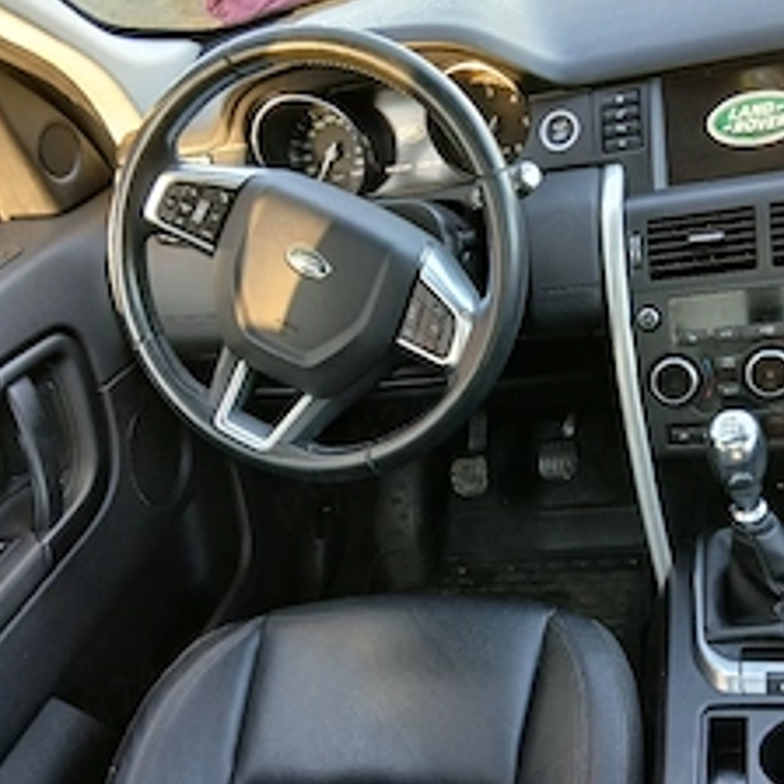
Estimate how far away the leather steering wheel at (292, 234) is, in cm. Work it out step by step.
Edges: (317, 23), (317, 478)
Physical span ~ 39.9 cm
Apparent span = 478 - 23 = 455 px
Focal length ~ 1050 px
Distance = focal length * physical span / apparent span = 1050 * 39.9 / 455 = 92.1 cm
